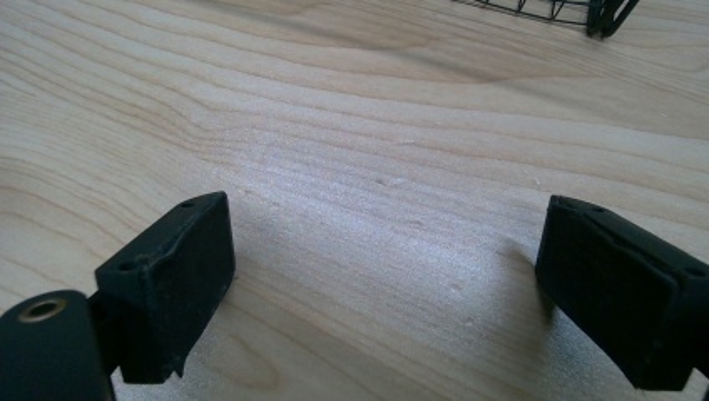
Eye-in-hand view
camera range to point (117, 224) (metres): 0.106
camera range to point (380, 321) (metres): 0.094
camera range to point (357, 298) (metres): 0.097
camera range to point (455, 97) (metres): 0.127
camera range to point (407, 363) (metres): 0.090
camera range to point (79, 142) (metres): 0.119
